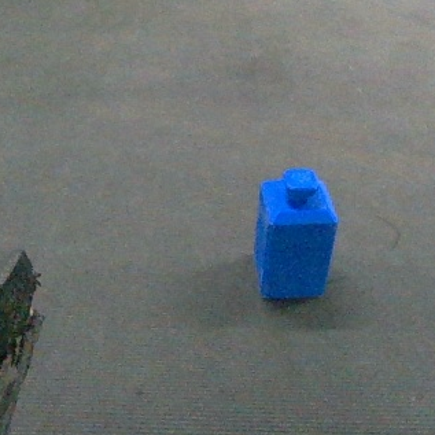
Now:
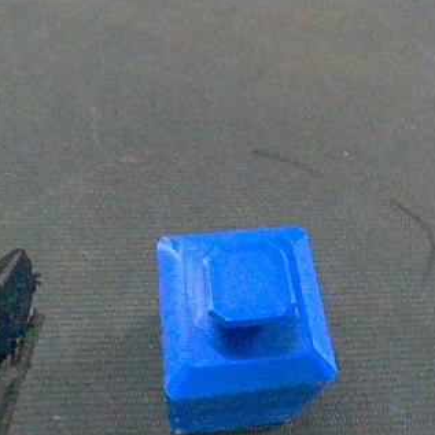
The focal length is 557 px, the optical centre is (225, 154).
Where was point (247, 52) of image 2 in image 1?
[291, 152]
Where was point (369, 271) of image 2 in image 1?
[362, 242]
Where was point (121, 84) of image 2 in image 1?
[222, 163]
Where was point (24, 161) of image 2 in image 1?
[174, 192]
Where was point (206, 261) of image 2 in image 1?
[284, 175]
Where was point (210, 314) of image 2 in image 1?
[287, 190]
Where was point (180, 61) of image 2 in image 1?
[253, 154]
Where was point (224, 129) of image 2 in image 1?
hidden
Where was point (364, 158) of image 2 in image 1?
[359, 198]
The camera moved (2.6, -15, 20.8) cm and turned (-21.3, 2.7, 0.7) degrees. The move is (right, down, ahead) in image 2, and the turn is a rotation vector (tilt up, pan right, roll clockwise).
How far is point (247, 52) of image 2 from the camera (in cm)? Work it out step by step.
Same point in image 1: (291, 152)
Lens distortion: small
Corrected for the turn = (291, 152) rotated by (21.3, -2.7, -0.7) degrees = (267, -66)
Shift in y = -66 - 52 = -118 px
Pixels from centre = -66 - 154 = -220 px
Depth = (focal length · move down - pixels from centre · move ahead) / shift = (557 · (-15) - (-220) · 20.8) / (-118) = (-8355 - (-4576)) / (-118) = -3779 / (-118) = 32.0 cm
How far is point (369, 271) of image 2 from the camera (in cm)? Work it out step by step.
Same point in image 1: (362, 242)
Lens distortion: small
Corrected for the turn = (362, 242) rotated by (21.3, -2.7, -0.7) degrees = (335, 31)
Shift in y = 31 - 271 = -240 px
Pixels from centre = 31 - 154 = -123 px
Depth = (focal length · move down - pixels from centre · move ahead) / shift = (557 · (-15) - (-123) · 20.8) / (-240) = (-8355 - (-2558.4)) / (-240) = -5796.6 / (-240) = 24.2 cm
